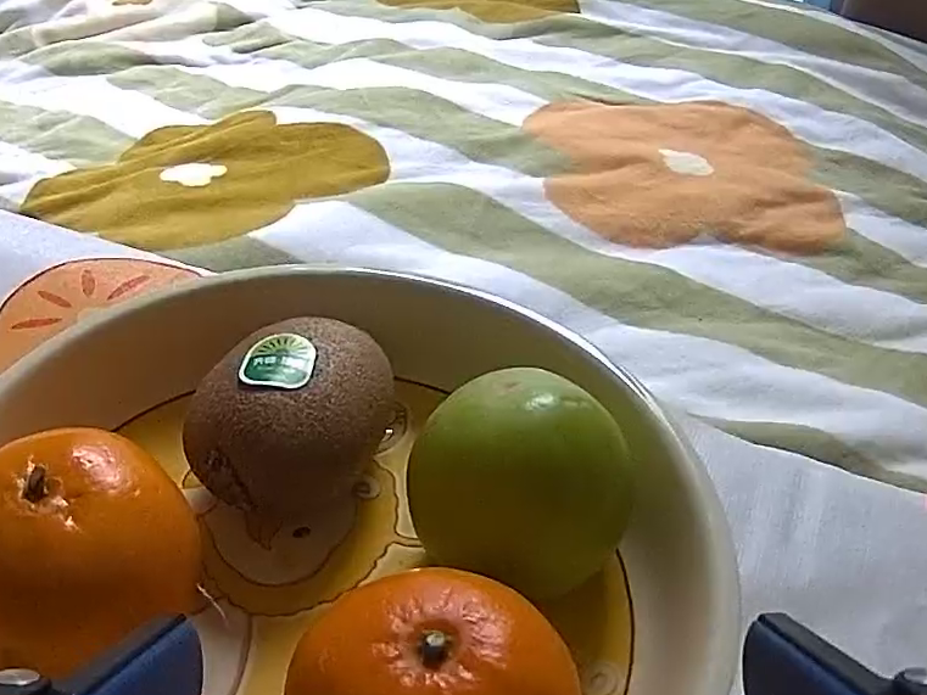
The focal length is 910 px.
the kiwi grasp width ... 2 inches.
